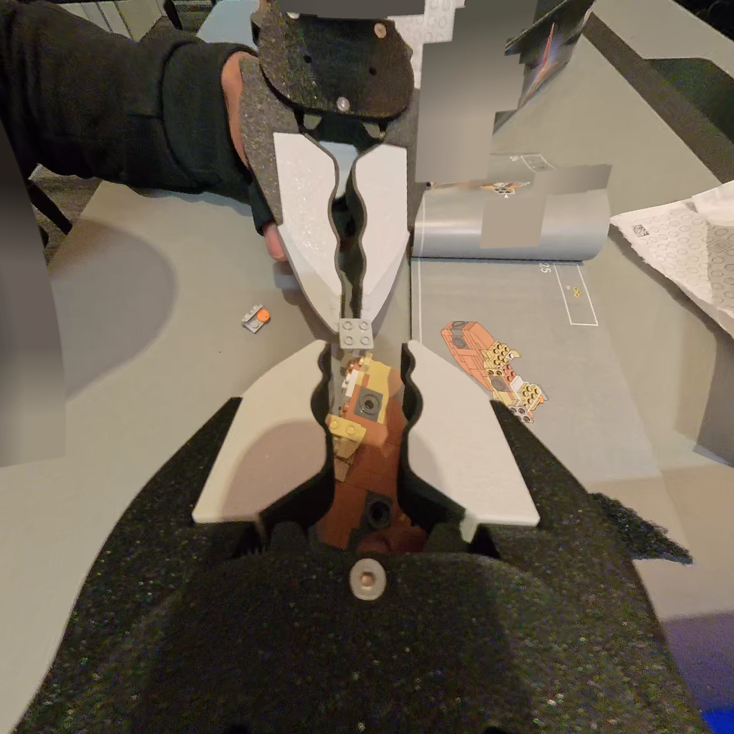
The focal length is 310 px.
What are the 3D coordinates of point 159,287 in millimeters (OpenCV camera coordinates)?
(-150, -58, 223)

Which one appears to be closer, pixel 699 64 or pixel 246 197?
pixel 246 197

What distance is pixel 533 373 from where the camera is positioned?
18.5cm

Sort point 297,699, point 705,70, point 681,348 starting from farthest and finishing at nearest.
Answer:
1. point 705,70
2. point 681,348
3. point 297,699

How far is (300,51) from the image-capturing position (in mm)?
137

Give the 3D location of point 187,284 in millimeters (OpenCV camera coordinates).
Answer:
(-130, -60, 224)

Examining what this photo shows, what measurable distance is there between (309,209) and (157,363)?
13.6 cm

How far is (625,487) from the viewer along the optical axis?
155 millimetres

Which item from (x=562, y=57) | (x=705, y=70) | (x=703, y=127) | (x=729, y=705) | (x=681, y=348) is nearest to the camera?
(x=729, y=705)

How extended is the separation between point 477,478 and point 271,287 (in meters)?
0.197

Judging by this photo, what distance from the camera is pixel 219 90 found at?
0.215 metres

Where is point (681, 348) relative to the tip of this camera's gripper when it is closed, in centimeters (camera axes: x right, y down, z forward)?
(19.9, -0.2, 5.1)

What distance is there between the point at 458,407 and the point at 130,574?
8.1 centimetres

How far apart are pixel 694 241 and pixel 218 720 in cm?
34.5

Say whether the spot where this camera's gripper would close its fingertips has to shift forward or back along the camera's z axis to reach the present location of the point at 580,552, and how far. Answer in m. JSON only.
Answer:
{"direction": "back", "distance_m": 0.087}

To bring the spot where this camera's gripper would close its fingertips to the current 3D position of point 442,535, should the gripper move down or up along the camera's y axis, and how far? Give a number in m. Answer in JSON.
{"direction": "down", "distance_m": 0.042}

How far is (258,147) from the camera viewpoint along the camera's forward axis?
13.6cm

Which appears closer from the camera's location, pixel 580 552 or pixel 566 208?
pixel 580 552

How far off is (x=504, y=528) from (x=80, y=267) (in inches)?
12.47

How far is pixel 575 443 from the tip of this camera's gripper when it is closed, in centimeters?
12.5

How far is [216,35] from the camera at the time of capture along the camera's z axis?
0.449 m

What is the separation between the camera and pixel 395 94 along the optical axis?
0.148 meters

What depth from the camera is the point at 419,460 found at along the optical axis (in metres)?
0.075

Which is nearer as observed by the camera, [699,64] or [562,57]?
[562,57]

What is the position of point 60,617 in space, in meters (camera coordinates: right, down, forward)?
(-0.132, 0.108, 0.133)

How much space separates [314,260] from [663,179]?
0.346m

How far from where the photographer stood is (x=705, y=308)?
20.2cm
